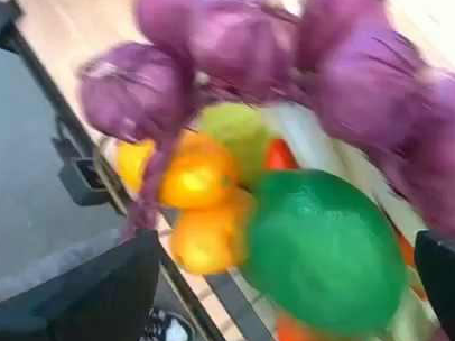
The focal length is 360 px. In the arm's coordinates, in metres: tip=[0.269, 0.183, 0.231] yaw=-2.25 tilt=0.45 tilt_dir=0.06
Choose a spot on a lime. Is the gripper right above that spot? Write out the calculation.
Lime: at (323, 250)
Going straight down, the gripper lands at: (321, 221)
Offset right in the picture ≈ 0.001 m
Offset up in the picture ≈ -0.012 m
Picture right, in the arm's axes = (cos(yaw), sin(yaw)) = (cos(-2.25), sin(-2.25)) = (-0.628, -0.778)
Picture up, in the arm's axes = (-sin(yaw), cos(yaw)) = (0.778, -0.628)
Move = offset right * picture right + offset up * picture up = 0.001 * (-0.628, -0.778) + (-0.012) * (0.778, -0.628) = (-0.010, 0.007) m
Target = tip + move = (0.269, 0.183) + (-0.010, 0.007) = (0.259, 0.190) m
Distance to move = sqrt((-0.010)^2 + 0.007^2) = 0.012 m
Lined up (within 0.02 m)? 0.012 < 0.02, so yes
